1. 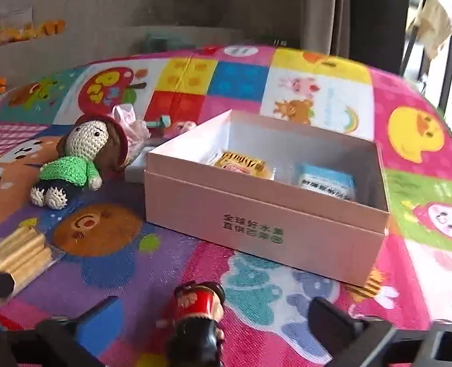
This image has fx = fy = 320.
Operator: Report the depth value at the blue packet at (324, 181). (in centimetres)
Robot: Maybe 29.1 cm.
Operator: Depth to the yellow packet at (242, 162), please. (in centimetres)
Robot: Somewhere near 31.9 cm.
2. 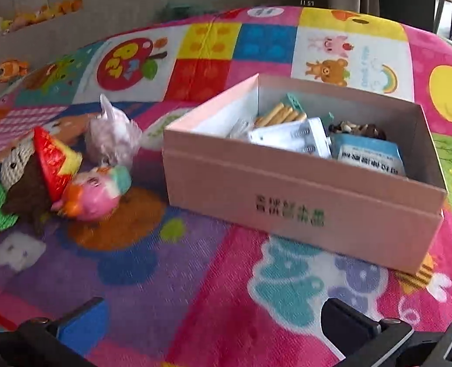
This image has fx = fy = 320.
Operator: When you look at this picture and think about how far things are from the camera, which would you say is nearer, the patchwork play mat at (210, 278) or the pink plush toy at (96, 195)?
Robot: That would be the patchwork play mat.
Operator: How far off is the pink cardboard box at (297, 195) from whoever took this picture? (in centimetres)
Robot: I'd say 20.4 cm.
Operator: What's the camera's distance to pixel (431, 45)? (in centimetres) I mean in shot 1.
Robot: Approximately 121.3 cm.
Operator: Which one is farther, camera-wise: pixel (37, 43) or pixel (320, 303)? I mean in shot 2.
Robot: Pixel (37, 43) is the more distant one.
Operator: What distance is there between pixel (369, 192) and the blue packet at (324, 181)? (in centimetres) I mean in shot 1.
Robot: I'd say 5.1 cm.
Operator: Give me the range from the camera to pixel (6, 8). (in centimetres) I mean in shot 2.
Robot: Depth: 148.0 cm.
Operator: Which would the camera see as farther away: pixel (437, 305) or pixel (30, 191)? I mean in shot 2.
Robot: Pixel (30, 191) sits farther back.
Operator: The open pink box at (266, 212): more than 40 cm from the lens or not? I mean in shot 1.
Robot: no
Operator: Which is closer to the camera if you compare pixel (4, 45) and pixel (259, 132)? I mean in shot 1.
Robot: Pixel (259, 132), it seems.
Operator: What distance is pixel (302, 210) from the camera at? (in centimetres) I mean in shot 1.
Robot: Looks like 22.8 cm.
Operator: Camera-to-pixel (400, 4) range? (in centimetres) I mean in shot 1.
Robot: Pixel (400, 4) sits about 90.8 cm away.
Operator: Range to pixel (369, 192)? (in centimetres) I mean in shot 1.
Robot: The camera is 29.6 cm from pixel (369, 192).
